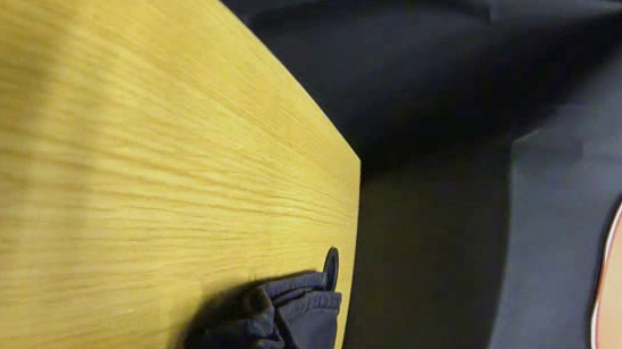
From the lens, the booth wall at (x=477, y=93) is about 0.403 meters away.
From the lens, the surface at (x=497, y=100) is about 0.388 meters away.
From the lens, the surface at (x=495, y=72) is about 0.396 meters away.
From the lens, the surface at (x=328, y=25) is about 0.460 meters away.
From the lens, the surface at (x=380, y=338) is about 0.381 meters away.
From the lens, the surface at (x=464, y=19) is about 0.403 meters away.
